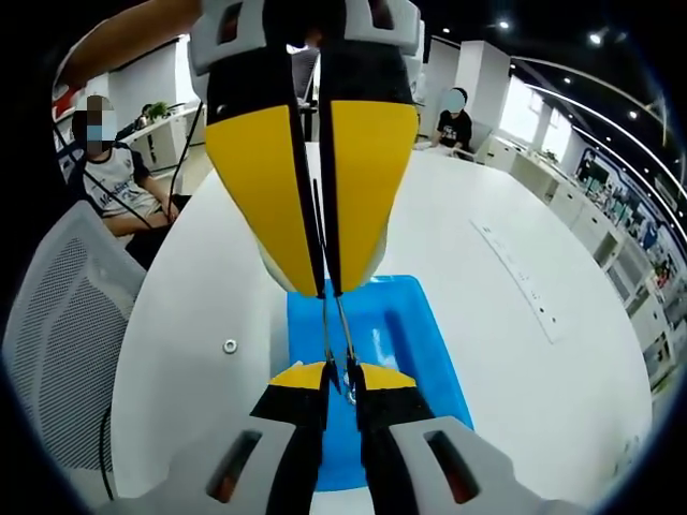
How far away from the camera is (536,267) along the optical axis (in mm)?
332

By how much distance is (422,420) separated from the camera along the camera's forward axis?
0.06 meters

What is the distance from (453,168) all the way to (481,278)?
509 millimetres

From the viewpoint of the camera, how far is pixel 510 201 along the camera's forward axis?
548mm

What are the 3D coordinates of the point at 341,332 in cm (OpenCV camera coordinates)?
(-0.3, 6.9, 21.8)

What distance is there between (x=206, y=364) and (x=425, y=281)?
273 mm

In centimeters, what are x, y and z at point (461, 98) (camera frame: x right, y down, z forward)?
(107.8, -153.0, 149.6)

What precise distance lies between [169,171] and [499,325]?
3.59m

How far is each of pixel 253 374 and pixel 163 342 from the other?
0.375 feet

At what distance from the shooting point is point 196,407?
0.14m

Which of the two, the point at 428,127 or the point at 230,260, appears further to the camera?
the point at 428,127

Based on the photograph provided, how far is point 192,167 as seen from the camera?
223.8 cm

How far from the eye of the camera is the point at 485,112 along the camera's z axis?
9.170ft

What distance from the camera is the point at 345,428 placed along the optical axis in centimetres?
15.2

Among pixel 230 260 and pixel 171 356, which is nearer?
pixel 171 356

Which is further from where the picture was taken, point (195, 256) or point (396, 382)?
point (195, 256)

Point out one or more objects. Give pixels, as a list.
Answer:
- tweezers (345, 323)

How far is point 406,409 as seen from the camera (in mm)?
66
